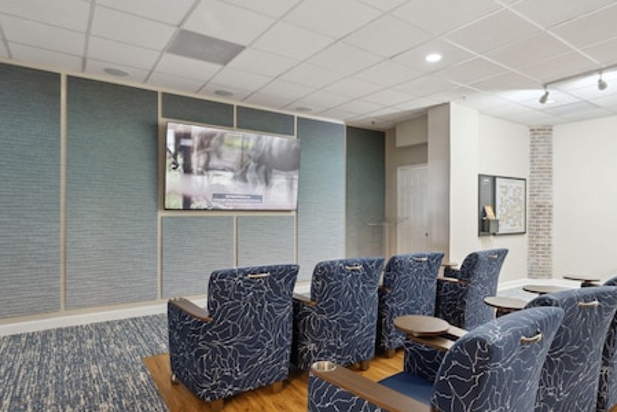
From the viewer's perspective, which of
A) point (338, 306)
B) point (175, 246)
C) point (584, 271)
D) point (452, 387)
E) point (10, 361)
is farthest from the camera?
point (584, 271)

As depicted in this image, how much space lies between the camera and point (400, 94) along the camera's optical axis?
206 inches

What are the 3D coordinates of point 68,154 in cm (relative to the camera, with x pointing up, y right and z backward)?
(58, -272, -457)

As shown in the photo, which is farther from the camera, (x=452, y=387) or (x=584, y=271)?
(x=584, y=271)

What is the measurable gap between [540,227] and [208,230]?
590cm

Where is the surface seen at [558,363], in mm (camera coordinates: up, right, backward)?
(-732, 1166, -1660)

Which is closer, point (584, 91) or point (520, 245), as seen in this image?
point (584, 91)

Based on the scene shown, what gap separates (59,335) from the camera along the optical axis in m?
4.12

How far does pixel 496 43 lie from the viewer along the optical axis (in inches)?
141

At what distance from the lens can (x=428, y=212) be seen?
6.20 meters

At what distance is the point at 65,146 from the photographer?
4562 mm

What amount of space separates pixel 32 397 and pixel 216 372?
1369mm

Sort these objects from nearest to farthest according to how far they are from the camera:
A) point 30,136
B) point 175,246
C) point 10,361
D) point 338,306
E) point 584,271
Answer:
1. point 338,306
2. point 10,361
3. point 30,136
4. point 175,246
5. point 584,271

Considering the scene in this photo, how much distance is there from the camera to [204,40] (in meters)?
3.76

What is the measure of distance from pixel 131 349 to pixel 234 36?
309 cm

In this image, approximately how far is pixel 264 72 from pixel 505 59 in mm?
2642

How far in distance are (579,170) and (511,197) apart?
120 centimetres

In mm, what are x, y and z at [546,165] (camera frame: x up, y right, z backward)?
(744, 4426, -6794)

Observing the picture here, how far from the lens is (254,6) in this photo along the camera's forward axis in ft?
10.2

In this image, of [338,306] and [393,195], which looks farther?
[393,195]

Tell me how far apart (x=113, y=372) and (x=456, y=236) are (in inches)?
185

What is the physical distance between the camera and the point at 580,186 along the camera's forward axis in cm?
636

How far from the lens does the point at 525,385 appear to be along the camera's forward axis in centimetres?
126
